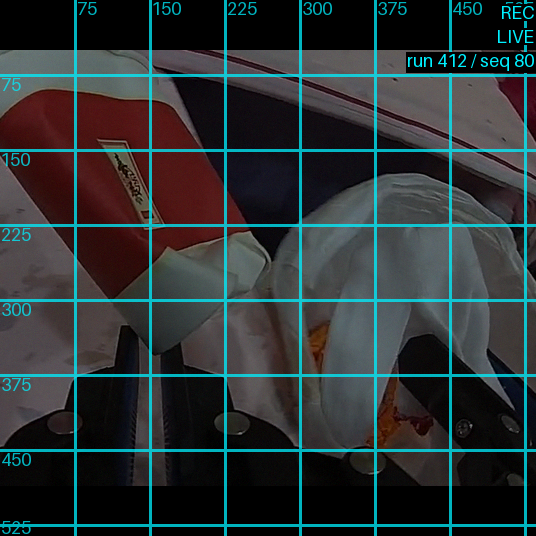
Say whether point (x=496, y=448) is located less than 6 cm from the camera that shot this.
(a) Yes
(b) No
b
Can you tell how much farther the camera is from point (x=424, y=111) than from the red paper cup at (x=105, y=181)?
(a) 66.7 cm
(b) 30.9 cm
b
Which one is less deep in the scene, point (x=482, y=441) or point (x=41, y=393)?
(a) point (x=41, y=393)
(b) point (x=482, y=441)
b
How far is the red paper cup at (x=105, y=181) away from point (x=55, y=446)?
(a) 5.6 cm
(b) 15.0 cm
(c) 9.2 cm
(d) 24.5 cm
a
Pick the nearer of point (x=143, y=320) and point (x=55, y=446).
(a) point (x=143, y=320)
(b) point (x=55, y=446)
b
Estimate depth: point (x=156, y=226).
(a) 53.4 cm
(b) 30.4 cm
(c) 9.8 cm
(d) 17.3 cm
c
